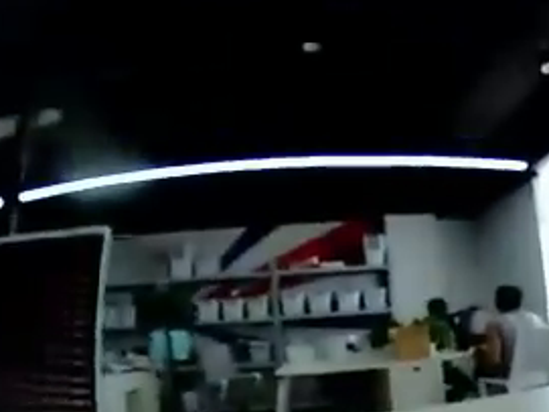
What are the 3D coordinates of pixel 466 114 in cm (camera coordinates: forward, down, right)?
(352.1, -88.5, 167.0)

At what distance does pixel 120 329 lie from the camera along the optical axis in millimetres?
5001

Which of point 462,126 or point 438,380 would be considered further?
point 462,126

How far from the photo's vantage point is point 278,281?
5181 mm

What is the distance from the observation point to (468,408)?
2.994 feet

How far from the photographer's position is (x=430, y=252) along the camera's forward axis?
17.155 feet

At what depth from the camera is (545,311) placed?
3677 mm

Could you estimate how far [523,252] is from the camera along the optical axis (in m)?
4.22

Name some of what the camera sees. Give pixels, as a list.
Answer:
- open laptop [9, 344]

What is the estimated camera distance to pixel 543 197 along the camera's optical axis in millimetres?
3858

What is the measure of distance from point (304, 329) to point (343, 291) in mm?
673

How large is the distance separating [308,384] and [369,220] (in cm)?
246.5

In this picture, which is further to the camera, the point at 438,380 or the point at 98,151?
the point at 98,151

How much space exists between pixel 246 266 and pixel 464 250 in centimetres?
290.5

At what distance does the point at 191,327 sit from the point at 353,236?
8.153 ft

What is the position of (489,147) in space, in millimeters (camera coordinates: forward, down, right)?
(4009, -686, 2178)

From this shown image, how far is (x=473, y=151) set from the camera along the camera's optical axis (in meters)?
4.11

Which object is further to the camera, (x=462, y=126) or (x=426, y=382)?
(x=462, y=126)
